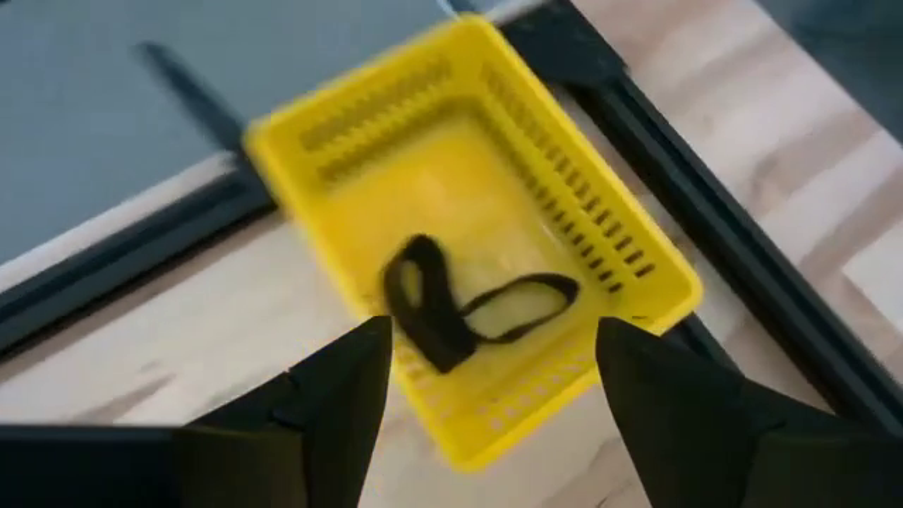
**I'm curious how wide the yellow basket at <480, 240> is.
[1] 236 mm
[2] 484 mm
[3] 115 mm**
[3]

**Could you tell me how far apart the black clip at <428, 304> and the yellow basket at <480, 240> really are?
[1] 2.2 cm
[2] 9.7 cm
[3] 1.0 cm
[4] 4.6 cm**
[4]

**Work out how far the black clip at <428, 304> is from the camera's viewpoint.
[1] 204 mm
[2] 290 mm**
[1]

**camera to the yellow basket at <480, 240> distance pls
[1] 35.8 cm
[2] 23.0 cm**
[2]

